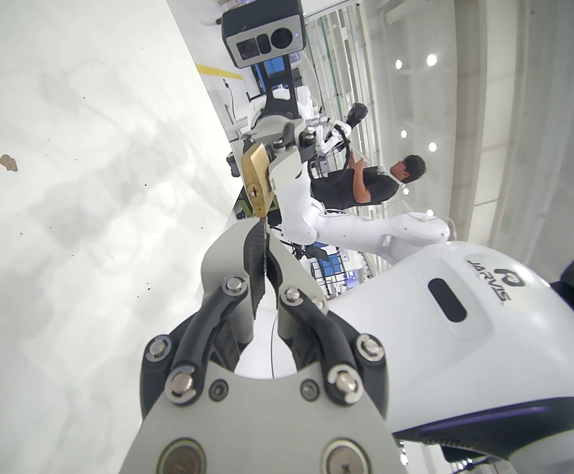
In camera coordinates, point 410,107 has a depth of 4.29 metres.
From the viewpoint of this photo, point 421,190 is 4.82 metres away.
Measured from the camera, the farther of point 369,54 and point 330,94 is point 330,94.
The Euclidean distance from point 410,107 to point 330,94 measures 1.81 metres.
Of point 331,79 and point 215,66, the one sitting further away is point 331,79.
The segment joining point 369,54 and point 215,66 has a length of 3.66 metres.
